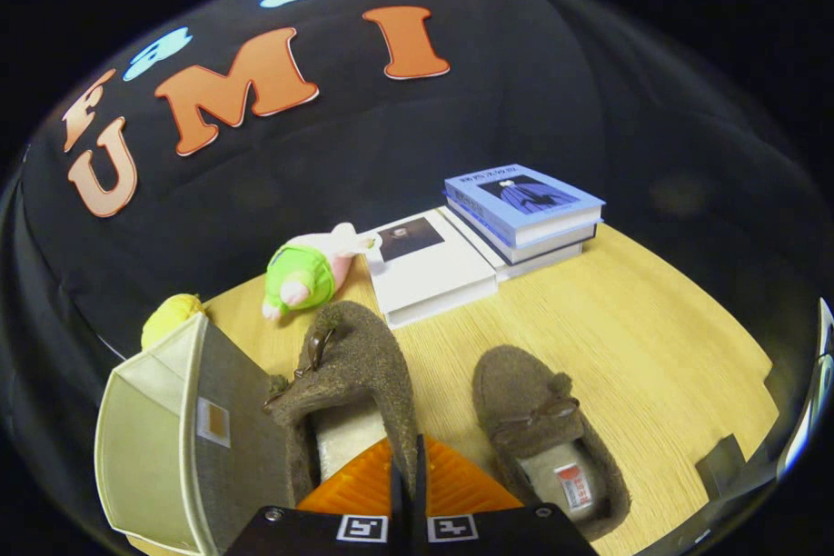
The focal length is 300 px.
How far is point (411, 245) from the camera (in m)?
0.464
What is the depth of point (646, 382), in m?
0.223
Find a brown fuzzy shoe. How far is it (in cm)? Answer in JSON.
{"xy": [557, 464], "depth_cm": 16.0}
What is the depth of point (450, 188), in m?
0.482
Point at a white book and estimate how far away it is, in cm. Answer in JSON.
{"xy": [431, 273], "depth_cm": 39.4}
